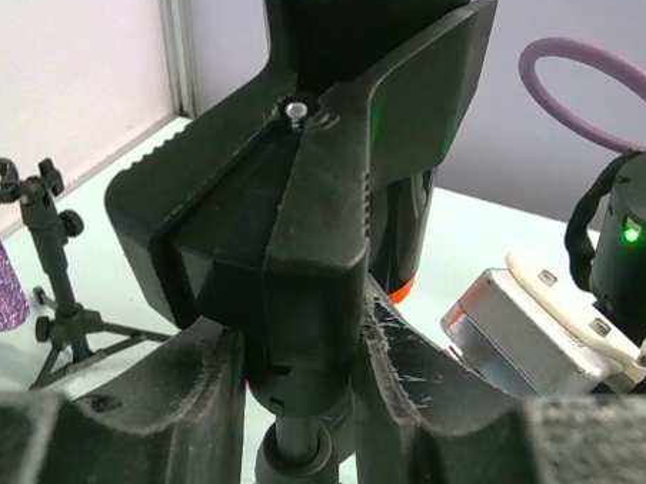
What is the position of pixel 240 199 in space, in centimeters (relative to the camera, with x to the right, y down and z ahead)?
(-1.2, -0.7, 9.2)

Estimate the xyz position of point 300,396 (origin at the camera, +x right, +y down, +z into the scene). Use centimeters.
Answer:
(-0.4, 3.0, 12.2)

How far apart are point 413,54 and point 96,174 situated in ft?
2.485

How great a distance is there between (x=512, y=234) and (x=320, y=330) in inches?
25.52

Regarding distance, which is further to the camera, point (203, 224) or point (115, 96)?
point (115, 96)

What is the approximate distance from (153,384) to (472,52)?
0.280 feet

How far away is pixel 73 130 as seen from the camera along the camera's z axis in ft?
2.504

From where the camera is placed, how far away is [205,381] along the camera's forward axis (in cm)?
8.4

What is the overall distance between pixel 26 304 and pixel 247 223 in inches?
19.33

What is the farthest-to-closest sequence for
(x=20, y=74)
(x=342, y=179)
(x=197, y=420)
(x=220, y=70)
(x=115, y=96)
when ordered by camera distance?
(x=220, y=70)
(x=115, y=96)
(x=20, y=74)
(x=342, y=179)
(x=197, y=420)

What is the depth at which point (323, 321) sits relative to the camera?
0.090 m

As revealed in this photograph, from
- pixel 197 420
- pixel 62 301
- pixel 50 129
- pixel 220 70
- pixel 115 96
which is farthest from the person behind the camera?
pixel 220 70

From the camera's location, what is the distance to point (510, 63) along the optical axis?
2.319 feet

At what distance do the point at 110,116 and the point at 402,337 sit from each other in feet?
2.615

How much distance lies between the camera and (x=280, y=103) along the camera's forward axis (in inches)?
4.03

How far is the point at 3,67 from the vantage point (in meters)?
0.640

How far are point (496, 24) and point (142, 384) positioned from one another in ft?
2.293

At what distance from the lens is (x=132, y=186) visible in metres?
0.093

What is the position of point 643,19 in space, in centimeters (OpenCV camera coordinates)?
(33.0, -23.0, 62.4)

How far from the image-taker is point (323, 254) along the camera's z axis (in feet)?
0.270

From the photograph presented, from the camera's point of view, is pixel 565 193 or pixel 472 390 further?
pixel 565 193

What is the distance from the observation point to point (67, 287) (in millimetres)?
479

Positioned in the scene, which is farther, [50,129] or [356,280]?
[50,129]
